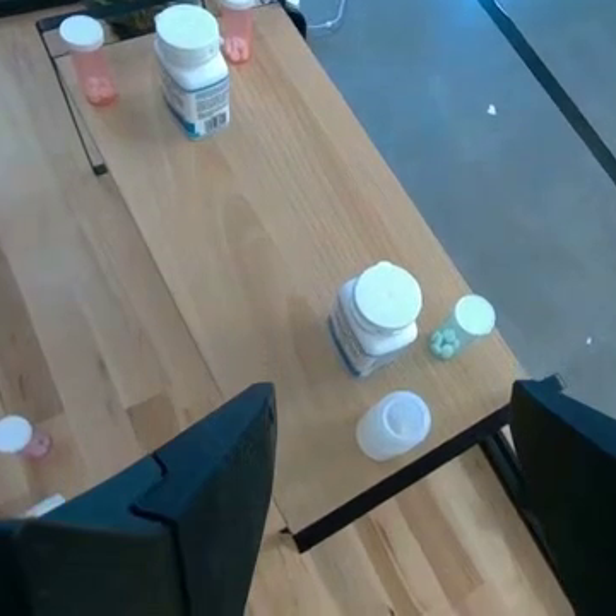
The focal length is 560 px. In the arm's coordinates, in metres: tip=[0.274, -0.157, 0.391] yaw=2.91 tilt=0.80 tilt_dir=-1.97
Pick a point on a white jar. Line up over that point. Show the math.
White jar: pixel (189, 36)
Where the gripper would land: (296, 510)
Offset right in the picture ≈ -0.088 m
Offset up in the picture ≈ 0.278 m
Picture right, in the arm's axes = (cos(yaw), sin(yaw)) = (cos(2.91), sin(2.91)) = (-0.973, 0.230)
Picture up, in the arm's axes = (-sin(yaw), cos(yaw)) = (-0.230, -0.973)
Move = offset right × picture right + offset up × picture up = -0.088 × (-0.973, 0.230) + 0.278 × (-0.230, -0.973) = (0.022, -0.291) m
Goal = tip + move = (0.274, -0.157) + (0.022, -0.291) = (0.296, -0.448) m
Distance to move = √(0.022² + (-0.291)²) = 0.292 m
Lined up to begin with (within 0.02 m)? 0.292 ≥ 0.02, so no
